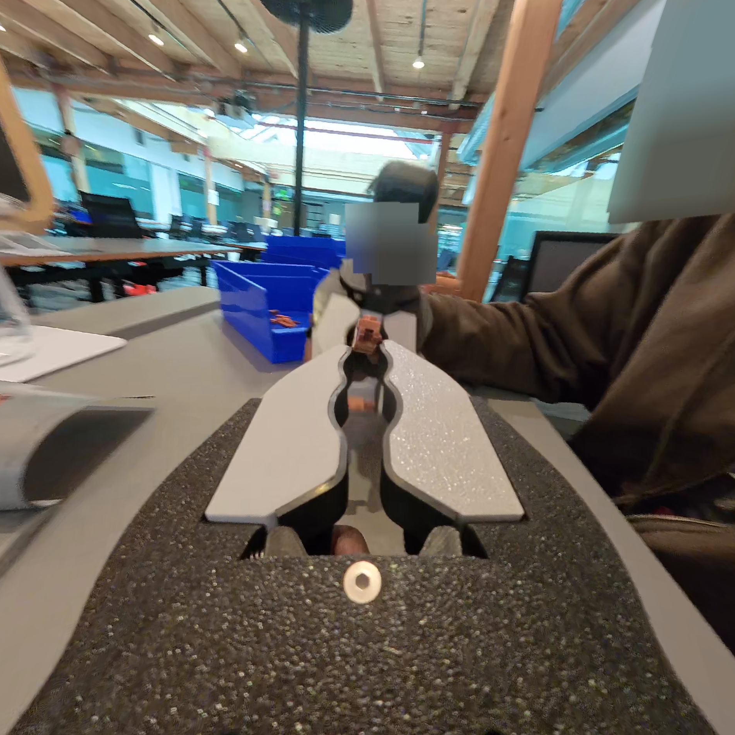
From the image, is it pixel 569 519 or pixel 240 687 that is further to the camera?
pixel 569 519

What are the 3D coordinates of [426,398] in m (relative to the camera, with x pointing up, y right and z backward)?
(-0.010, 0.018, -0.094)

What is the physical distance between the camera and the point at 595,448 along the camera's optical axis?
33.9 cm

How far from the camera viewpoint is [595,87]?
3168mm

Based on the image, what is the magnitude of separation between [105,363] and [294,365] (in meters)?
0.22

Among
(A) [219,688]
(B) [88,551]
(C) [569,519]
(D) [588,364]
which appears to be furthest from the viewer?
(D) [588,364]

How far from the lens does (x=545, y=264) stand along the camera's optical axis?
94.3cm

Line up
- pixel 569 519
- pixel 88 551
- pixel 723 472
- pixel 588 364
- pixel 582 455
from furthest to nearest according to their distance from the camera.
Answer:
pixel 588 364
pixel 582 455
pixel 723 472
pixel 88 551
pixel 569 519

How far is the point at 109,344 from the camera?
0.41m

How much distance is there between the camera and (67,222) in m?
4.01

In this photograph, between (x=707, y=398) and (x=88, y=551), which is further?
(x=707, y=398)

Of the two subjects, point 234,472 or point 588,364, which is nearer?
point 234,472

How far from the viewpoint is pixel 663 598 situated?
0.609 ft

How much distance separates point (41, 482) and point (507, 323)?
0.47 meters

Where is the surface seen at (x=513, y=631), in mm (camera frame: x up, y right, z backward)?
(-37, 21, -44)

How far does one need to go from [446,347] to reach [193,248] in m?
2.87

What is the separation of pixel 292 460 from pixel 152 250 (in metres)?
2.70

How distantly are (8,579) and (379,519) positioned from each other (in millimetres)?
193

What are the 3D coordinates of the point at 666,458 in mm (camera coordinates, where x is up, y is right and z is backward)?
(-78, 256, -268)

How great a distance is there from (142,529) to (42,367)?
41.4 centimetres

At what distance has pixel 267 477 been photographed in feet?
0.23

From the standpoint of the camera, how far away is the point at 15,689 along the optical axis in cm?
11.7

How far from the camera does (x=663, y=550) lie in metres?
0.22
